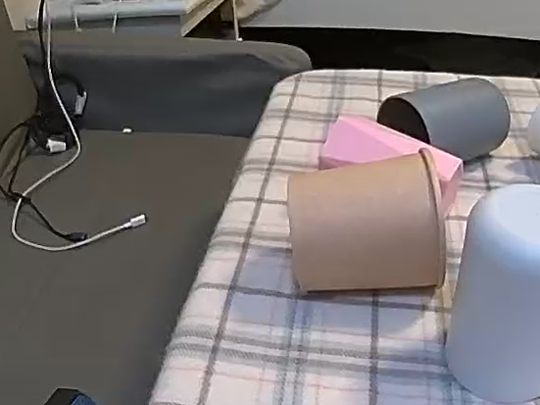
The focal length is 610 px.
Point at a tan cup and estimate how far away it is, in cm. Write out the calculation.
Position in the image: (367, 227)
Opposite edges: (290, 231), (442, 218)
Span in the image = sqrt((442 - 290)^2 + (231 - 218)^2) = 153 px
Physical span: about 8.7 cm
Distance from the camera = focal length * physical span / span in the image = 610 * 8.7 / 153 = 34.7 cm
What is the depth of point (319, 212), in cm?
35.1
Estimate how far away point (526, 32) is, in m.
1.594
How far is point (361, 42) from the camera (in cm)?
198.7
